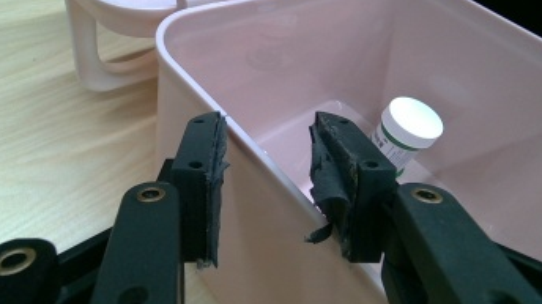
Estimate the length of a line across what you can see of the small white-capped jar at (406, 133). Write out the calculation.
Real span ≈ 3.7 cm
Edge pixels: (384, 110), (421, 149)
Span in pixels = √((421 - 384)² + (149 - 110)²) = 54 px
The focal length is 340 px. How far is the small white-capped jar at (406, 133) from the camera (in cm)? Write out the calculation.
Depth = focal length · real span / span in pixels = 340 · 3.7 / 54 = 23.3 cm
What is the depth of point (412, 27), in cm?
26.0
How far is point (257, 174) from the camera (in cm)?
9.4
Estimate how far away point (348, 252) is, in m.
0.08
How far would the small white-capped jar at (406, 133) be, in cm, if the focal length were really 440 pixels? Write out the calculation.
Depth = focal length · real span / span in pixels = 440 · 3.7 / 54 = 30.1 cm
